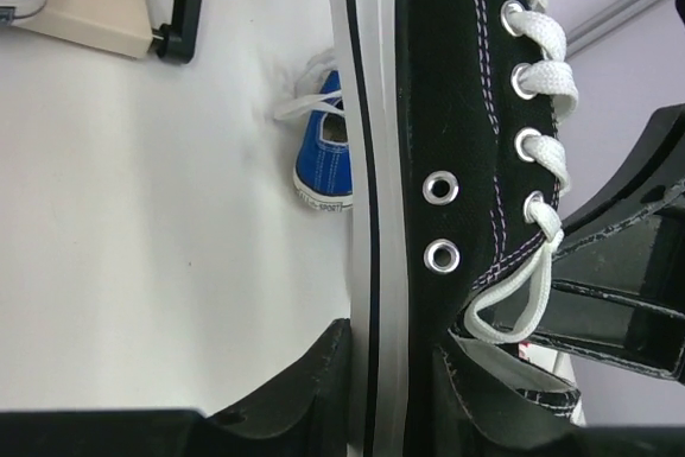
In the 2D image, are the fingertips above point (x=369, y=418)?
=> Yes.
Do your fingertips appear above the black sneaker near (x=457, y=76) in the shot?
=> No.
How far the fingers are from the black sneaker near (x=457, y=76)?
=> 78 mm.
